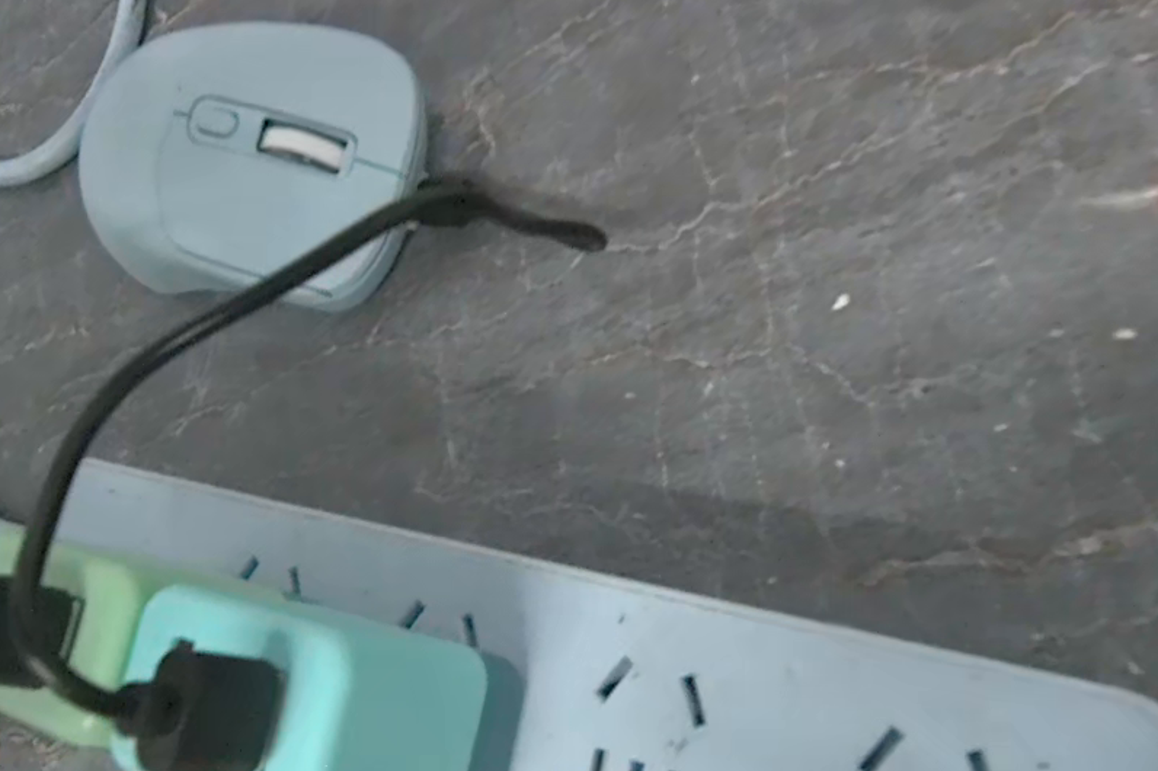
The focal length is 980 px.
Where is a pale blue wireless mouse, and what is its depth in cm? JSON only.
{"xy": [255, 131], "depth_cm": 21.2}
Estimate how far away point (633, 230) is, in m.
0.20
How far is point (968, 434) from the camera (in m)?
0.17
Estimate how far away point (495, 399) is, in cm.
21.0
